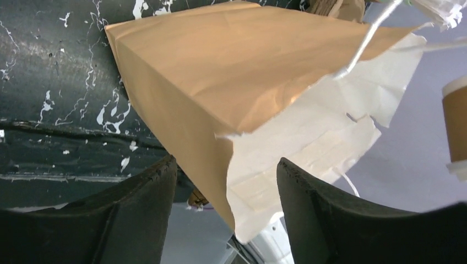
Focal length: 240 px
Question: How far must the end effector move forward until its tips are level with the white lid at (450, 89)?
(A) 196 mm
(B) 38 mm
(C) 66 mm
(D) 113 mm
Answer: D

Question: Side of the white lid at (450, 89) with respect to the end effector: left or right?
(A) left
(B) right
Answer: B

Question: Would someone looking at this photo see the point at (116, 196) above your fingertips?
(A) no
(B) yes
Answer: A

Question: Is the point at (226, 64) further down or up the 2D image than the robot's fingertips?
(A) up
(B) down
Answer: A

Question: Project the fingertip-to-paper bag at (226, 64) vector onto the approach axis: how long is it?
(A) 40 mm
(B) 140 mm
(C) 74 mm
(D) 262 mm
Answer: C

